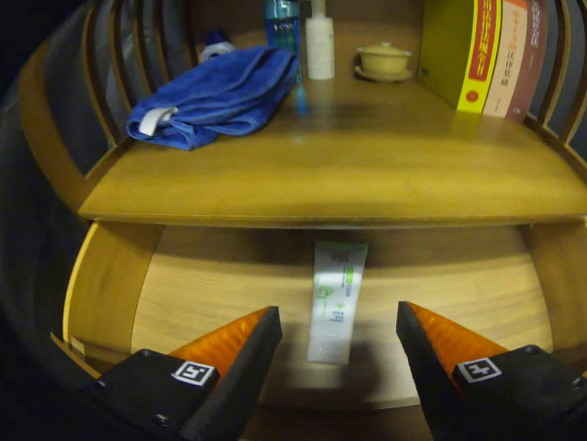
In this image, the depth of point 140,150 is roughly 256 mm.
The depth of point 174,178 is 199 mm.
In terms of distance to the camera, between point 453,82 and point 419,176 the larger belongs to point 453,82.
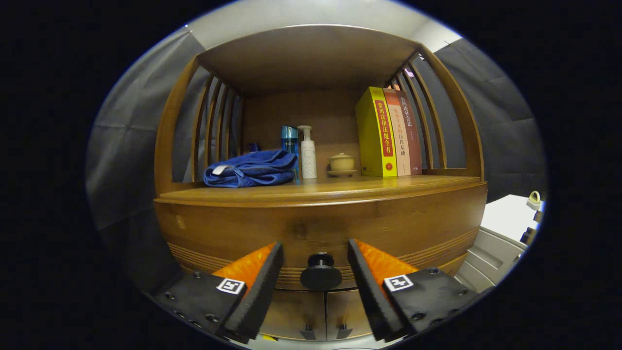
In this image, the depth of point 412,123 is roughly 343 mm.
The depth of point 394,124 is 347 mm.
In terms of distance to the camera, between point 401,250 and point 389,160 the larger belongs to point 389,160.
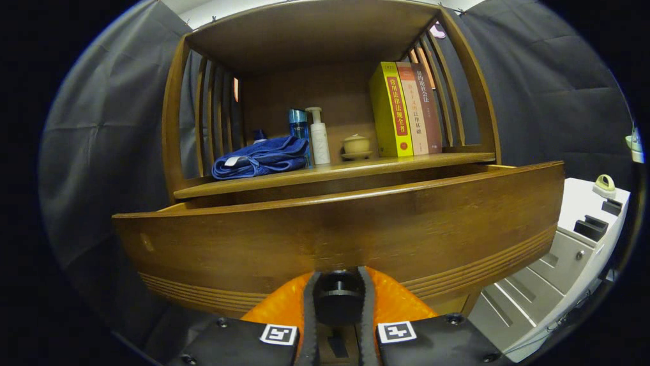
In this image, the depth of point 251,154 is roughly 411 mm.
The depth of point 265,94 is 614 mm.
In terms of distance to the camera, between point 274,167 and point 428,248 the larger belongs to point 274,167.
